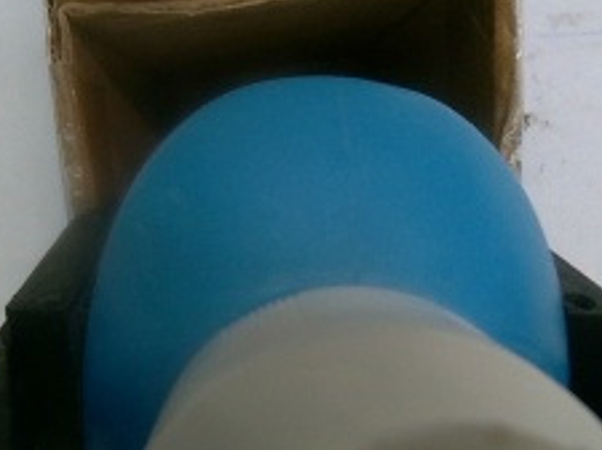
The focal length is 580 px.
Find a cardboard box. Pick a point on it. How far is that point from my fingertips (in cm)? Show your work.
Where the fingertips would meet: at (283, 240), depth ~ 11.2 cm
Cardboard box: at (199, 14), depth ~ 12.6 cm
Ahead = object depth - fingertip depth = 12.6 - 11.2 = 1.4 cm
Right of the fingertips ~ -1.7 cm
Down from the fingertips ~ -4.8 cm
Straight-line distance = sqrt(ahead**2 + right**2 + down**2) = sqrt(1.4**2 + (-1.7)**2 + (-4.8)**2) = 5.3 cm
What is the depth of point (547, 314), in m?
0.09
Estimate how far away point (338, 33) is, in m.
0.18
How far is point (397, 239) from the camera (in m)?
0.08
